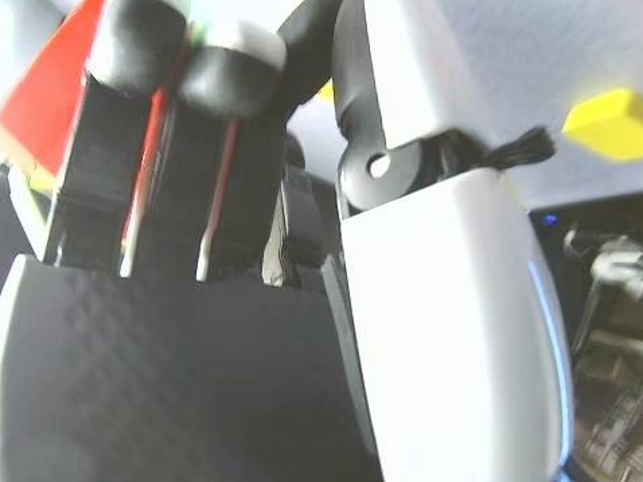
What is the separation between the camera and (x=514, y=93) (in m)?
0.34

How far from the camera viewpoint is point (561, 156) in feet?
1.36

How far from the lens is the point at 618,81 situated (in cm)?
28.4

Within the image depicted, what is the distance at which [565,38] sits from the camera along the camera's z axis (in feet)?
0.87

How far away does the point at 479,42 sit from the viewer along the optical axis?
302 millimetres

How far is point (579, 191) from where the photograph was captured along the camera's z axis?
0.48m

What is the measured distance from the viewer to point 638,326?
2.34 meters
